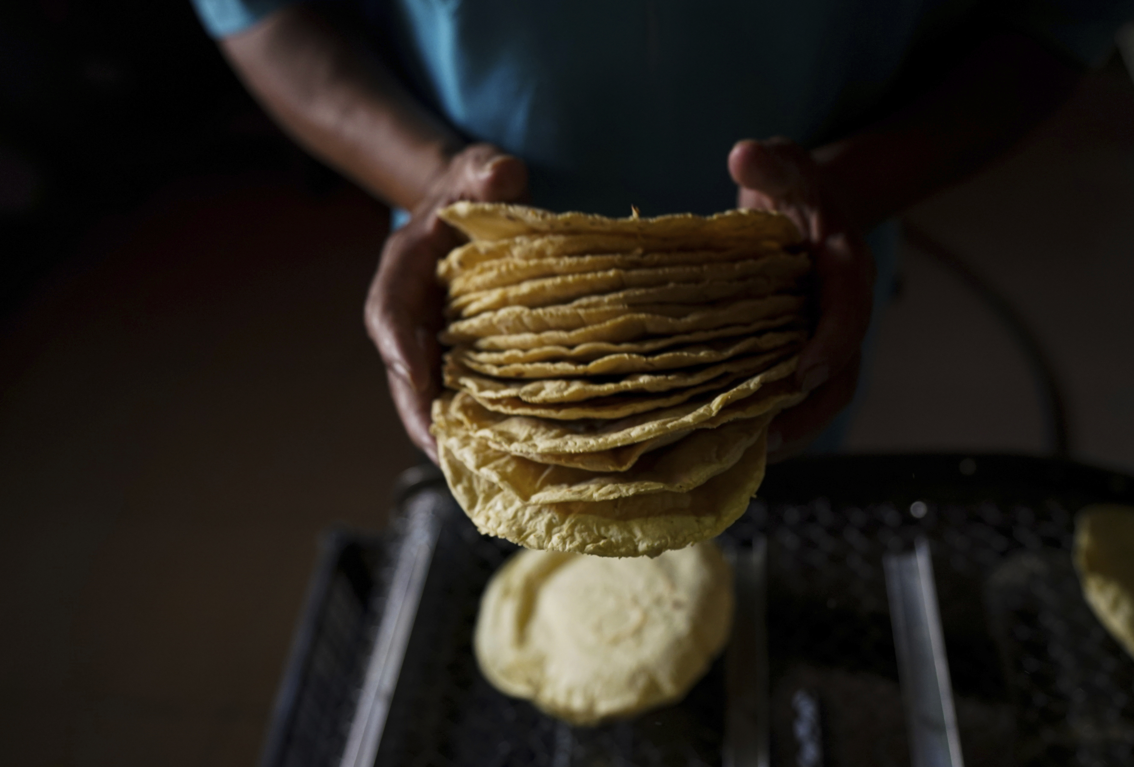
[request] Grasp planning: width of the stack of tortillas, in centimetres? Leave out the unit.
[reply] 14.7
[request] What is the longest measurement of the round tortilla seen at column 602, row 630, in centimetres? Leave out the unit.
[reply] 14.4
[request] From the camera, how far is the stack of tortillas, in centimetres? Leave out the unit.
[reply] 40.8
